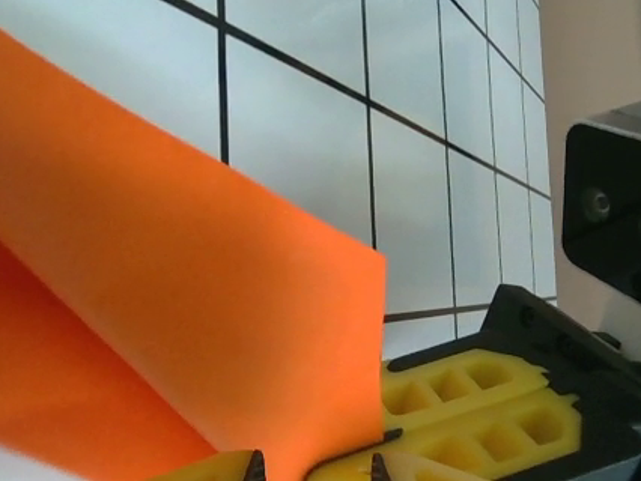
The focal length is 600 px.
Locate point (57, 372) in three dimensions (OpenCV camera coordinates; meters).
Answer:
(-0.058, 0.029, 0.130)

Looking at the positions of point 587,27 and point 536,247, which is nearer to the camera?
point 536,247

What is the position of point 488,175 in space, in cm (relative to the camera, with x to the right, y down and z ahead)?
(12.1, -4.7, 43.2)

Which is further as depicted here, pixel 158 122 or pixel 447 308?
pixel 447 308

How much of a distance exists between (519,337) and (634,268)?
1.82 inches

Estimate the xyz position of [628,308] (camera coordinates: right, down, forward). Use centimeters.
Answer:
(8.7, 1.9, 16.7)

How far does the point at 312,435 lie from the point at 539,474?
47 millimetres

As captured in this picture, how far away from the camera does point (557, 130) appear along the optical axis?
26.25 inches

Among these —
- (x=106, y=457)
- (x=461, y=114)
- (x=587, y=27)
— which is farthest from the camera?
(x=587, y=27)

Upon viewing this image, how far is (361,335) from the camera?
0.381ft

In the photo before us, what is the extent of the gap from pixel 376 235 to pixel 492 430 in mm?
150

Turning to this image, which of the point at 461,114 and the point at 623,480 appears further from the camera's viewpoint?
the point at 461,114

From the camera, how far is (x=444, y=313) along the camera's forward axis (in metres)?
0.337

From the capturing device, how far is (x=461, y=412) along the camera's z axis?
0.137 meters

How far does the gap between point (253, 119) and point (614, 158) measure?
0.114 metres

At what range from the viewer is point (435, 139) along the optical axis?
34.7 cm

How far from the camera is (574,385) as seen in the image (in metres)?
0.143

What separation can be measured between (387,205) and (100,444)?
183mm

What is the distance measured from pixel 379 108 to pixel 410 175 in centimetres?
4.3

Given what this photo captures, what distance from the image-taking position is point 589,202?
151mm

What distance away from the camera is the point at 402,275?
294 mm

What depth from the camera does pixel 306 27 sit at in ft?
0.777

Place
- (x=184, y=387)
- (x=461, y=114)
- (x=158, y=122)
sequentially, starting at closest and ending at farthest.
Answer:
1. (x=184, y=387)
2. (x=158, y=122)
3. (x=461, y=114)
